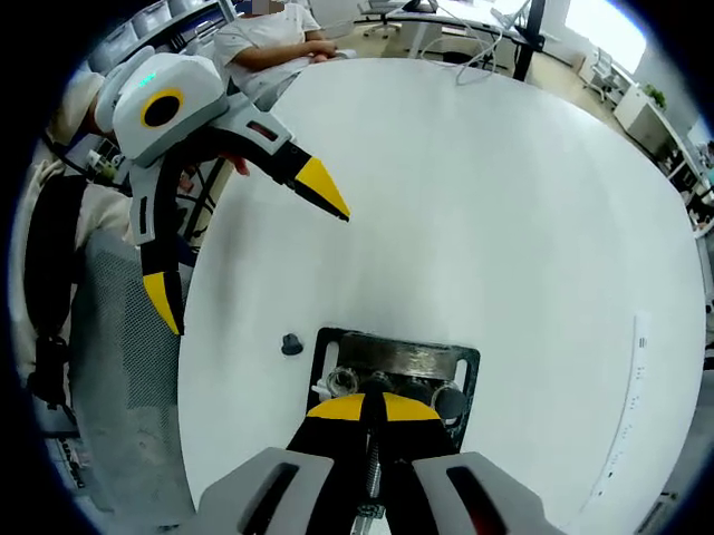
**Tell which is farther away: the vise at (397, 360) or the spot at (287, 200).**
The spot at (287, 200).

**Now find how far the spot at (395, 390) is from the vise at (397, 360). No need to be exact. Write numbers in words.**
Twenty-two millimetres.

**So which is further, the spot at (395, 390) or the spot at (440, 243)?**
The spot at (440, 243).

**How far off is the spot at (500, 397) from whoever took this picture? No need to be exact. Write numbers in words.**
One hundred sixty-nine millimetres.

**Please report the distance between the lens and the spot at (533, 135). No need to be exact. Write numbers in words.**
Two hundred thirty-one millimetres.

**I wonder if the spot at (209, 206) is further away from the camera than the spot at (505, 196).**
Yes.

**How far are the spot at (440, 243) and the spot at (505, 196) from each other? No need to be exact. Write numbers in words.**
One hundred one millimetres.

